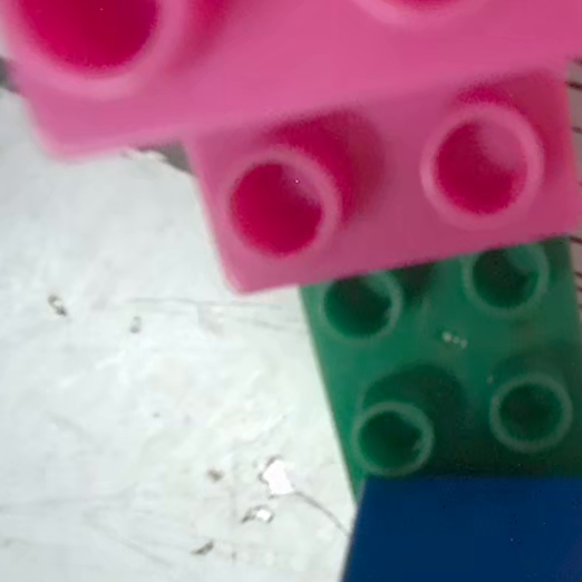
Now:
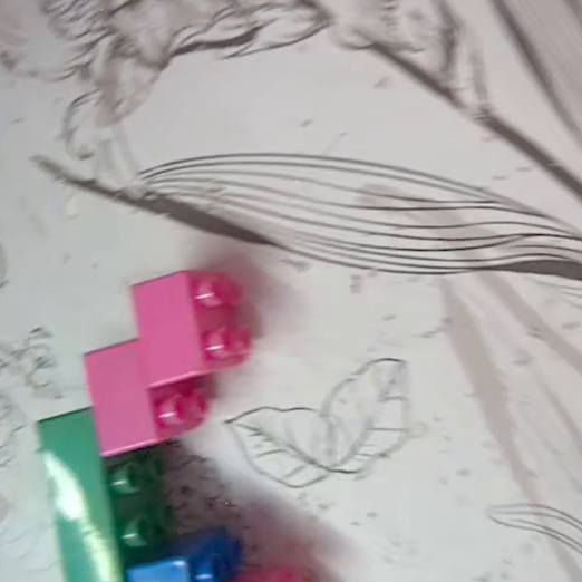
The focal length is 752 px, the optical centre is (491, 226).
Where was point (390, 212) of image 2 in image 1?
out of view
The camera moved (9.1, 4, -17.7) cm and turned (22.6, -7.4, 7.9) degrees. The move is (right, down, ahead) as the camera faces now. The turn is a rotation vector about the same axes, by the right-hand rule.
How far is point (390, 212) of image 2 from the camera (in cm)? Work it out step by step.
Same point in image 1: out of view, so can't triangulate
Estimated depth ≈ 27.0 cm
